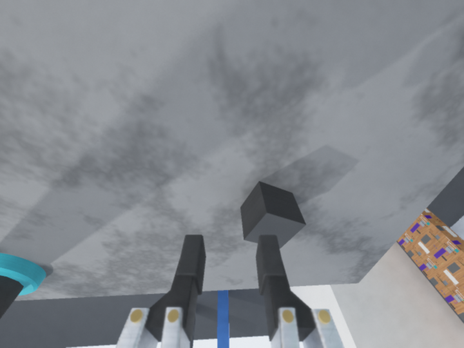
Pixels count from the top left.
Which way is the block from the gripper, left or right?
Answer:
right
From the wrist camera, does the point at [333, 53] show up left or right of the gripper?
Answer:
right
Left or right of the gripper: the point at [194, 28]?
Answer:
left
